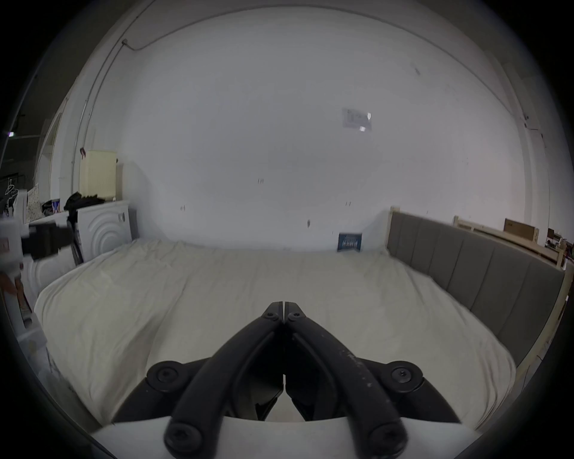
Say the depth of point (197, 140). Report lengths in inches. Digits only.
42.5
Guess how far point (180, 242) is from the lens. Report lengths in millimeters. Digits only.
1120
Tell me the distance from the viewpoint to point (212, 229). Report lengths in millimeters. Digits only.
1216
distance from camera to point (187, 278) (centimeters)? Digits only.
64.6
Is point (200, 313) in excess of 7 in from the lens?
yes
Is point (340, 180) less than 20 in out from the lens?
no
